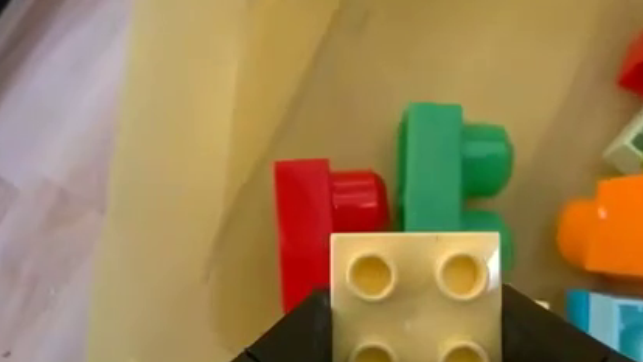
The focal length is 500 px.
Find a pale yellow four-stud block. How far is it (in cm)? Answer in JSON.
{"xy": [418, 316], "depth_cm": 9.2}
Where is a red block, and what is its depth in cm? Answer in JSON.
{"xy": [325, 215], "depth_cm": 17.1}
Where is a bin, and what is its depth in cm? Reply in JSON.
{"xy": [176, 168], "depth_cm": 21.1}
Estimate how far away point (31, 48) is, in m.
0.221
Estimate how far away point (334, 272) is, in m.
0.093
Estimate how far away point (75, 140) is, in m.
0.215
